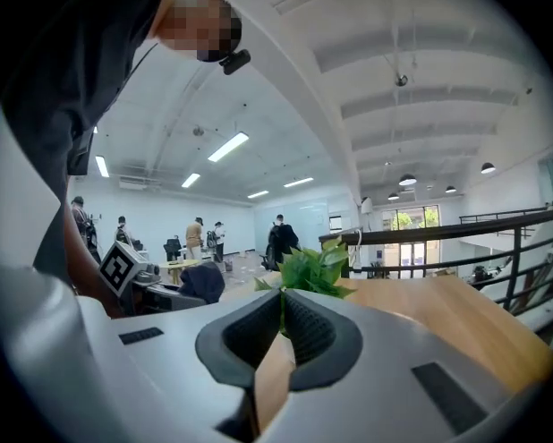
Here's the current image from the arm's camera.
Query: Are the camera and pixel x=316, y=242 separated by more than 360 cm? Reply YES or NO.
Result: YES
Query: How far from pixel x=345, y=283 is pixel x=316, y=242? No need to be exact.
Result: 435 cm
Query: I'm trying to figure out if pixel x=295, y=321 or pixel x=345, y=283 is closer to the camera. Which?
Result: pixel x=295, y=321
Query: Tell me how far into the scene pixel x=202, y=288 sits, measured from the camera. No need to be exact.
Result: 20 cm
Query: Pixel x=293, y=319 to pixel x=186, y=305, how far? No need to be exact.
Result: 18 cm
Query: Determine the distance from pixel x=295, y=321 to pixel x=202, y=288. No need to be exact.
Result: 18 cm
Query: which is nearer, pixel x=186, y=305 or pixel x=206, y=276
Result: pixel x=186, y=305
